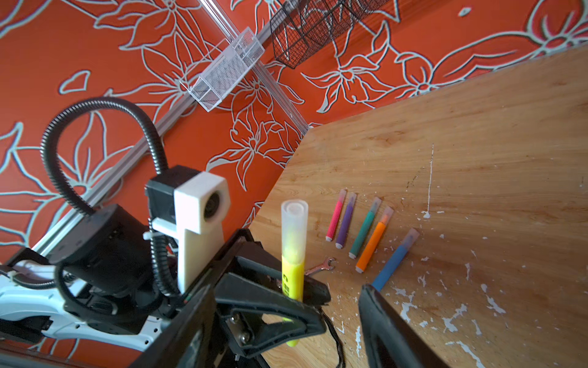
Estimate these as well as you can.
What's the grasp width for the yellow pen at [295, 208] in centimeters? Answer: 1.4 cm
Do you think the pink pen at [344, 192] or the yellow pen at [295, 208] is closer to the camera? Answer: the yellow pen
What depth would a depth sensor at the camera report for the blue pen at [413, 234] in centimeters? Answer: 35.2 cm
